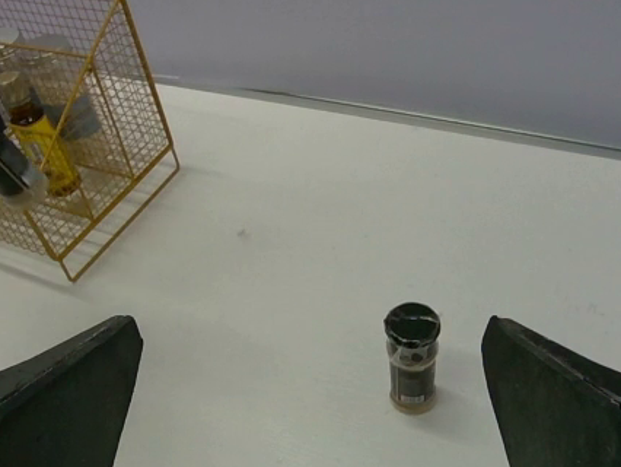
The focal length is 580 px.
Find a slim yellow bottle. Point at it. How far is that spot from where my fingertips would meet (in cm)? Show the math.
Where the fingertips would meet: pixel (307, 328), depth ≈ 14.9 cm
Slim yellow bottle: pixel (31, 126), depth ≈ 62.6 cm
Forward = object depth − fingertip depth = 62.6 − 14.9 = 47.7 cm
Right of the fingertips ≈ -30.2 cm
Down from the fingertips ≈ -15.4 cm
Straight-line distance = √(forward² + right² + down²) = √(47.7² + (-30.2)² + (-15.4)²) = 58.5 cm
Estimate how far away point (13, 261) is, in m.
0.674
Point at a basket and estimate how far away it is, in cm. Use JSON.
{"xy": [99, 110], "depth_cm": 70.2}
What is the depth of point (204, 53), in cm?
91.8
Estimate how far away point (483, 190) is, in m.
0.665
